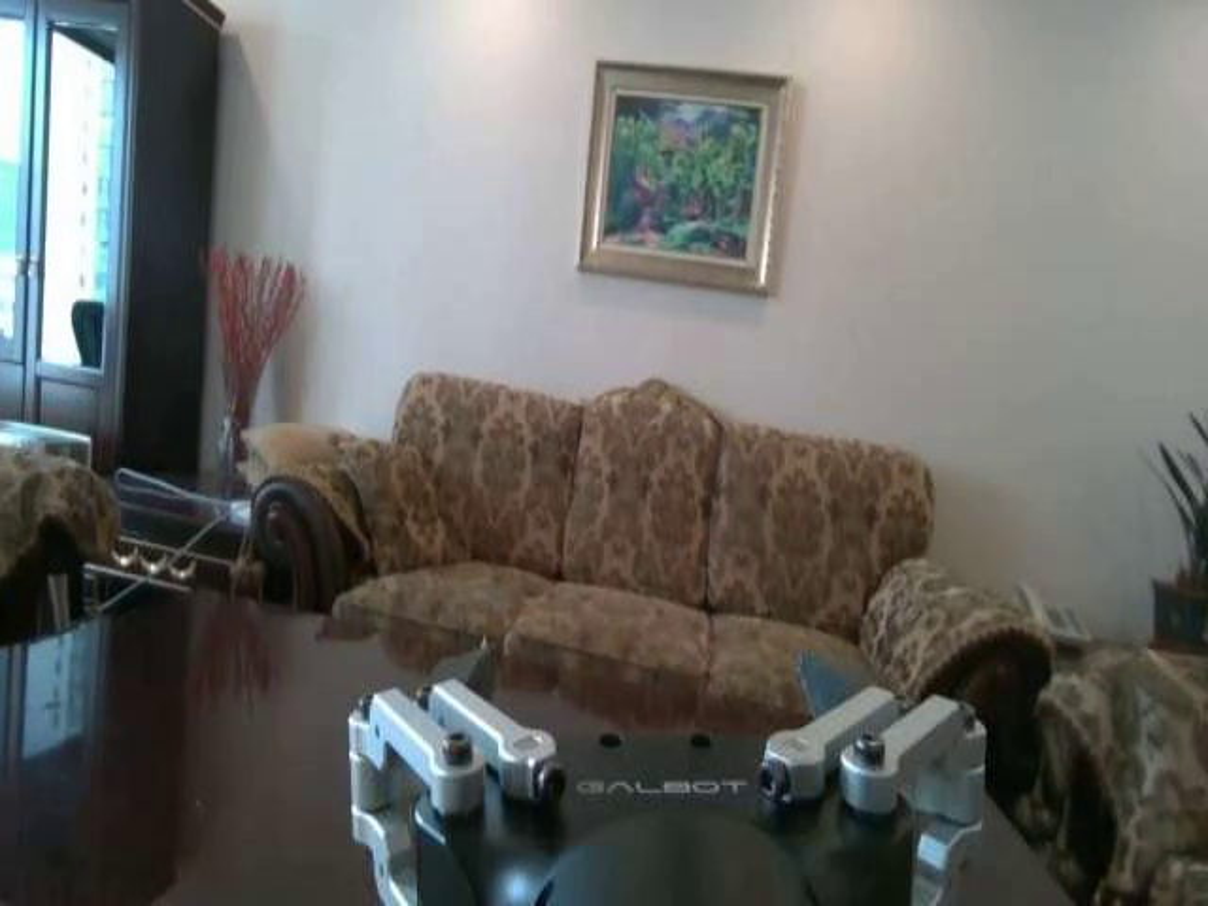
1. Does a 100 cm opening suffice to grasp the framed painting across its width?
yes
